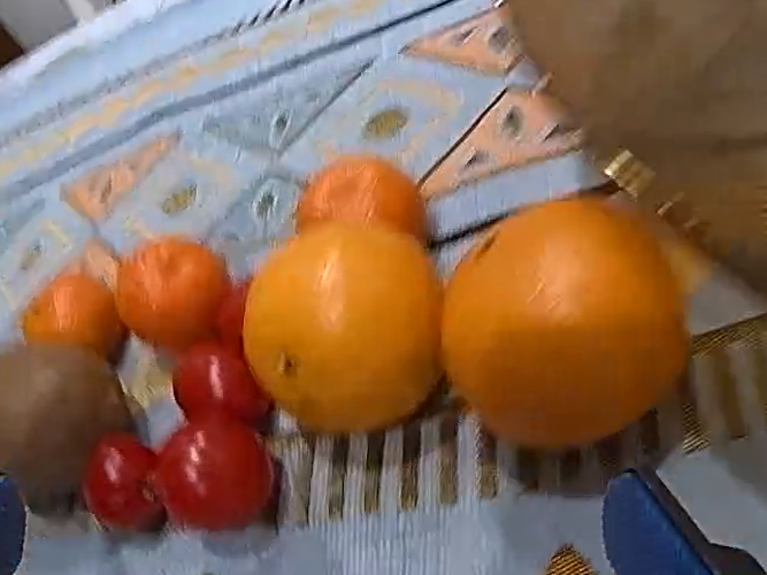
gripper aperture needed for the red tomato @ x=213, y=475? (Unit: meters) Answer in a sentence. Answer: I'd put it at 0.032 m.
